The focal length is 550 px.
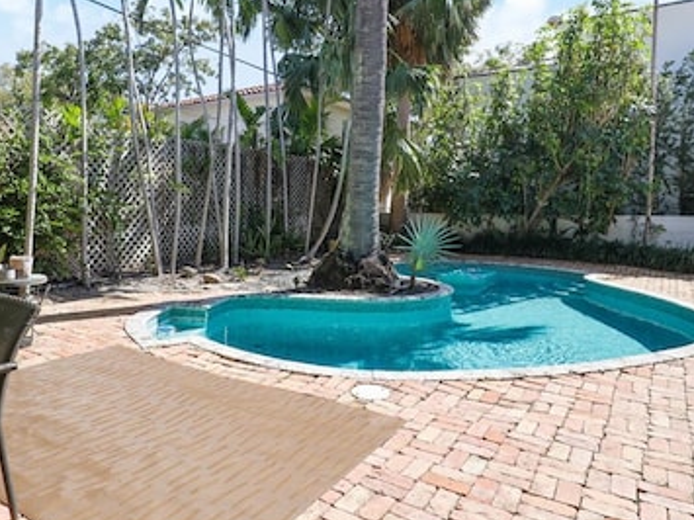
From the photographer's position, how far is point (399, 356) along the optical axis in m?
7.10

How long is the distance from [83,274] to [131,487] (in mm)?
7000

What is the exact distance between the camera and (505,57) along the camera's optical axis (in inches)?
679

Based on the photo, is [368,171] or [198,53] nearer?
[368,171]

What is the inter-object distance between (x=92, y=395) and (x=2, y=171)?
497 cm

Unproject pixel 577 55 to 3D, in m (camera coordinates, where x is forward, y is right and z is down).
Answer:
(13.38, 5.43, -4.92)

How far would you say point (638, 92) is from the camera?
1359 centimetres

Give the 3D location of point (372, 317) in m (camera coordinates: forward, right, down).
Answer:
(8.49, 0.34, 0.83)

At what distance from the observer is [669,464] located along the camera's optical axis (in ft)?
12.1

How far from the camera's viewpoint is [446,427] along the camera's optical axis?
4062 mm

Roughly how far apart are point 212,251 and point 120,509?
380 inches

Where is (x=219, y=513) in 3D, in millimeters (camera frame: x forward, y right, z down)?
(2882, -664, 1278)

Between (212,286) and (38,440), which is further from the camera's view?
(212,286)

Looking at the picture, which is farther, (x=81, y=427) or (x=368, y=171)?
(x=368, y=171)

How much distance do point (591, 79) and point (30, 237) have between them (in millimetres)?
12422

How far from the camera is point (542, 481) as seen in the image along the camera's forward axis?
3.38m

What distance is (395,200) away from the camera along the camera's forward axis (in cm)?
1567

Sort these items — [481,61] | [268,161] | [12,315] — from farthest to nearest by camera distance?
[481,61] > [268,161] > [12,315]

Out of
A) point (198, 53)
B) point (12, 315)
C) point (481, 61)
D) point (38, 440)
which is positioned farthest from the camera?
point (198, 53)

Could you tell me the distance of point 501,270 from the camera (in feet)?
42.8

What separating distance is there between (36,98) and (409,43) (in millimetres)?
9476

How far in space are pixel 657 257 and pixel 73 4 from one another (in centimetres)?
1317

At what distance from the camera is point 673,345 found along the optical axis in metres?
7.93
